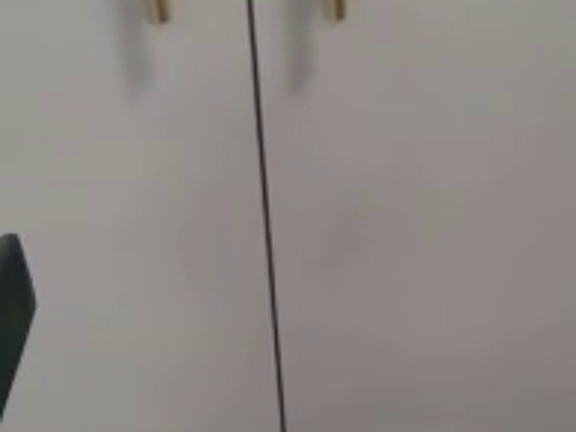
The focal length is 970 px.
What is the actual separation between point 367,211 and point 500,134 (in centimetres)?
8.4

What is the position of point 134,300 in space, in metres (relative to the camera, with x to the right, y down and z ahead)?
(-0.091, 0.050, 0.571)

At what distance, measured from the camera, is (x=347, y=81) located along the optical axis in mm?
488

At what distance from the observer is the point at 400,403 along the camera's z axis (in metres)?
0.625

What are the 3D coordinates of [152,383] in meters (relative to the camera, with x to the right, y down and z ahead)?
(-0.087, 0.108, 0.613)

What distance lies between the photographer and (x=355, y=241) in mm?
546

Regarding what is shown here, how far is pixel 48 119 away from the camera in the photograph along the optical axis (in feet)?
1.643

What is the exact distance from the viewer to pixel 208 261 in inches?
21.84

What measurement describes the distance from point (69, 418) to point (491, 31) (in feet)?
1.214

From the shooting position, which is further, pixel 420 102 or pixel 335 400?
pixel 335 400

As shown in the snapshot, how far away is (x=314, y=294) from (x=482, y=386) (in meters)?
0.137

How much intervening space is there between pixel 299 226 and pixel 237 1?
0.135 m

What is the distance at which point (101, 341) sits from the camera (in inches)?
23.29

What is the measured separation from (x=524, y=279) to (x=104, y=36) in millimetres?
274

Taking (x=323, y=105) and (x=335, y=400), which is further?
(x=335, y=400)

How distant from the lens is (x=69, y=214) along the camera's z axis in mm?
535

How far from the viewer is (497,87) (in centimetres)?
48.8

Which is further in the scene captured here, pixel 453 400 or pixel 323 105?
pixel 453 400

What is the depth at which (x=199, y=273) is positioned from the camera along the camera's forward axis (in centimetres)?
56.1

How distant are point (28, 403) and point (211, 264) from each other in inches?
6.75

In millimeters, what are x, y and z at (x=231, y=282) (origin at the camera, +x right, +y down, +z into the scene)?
(-33, 39, 563)
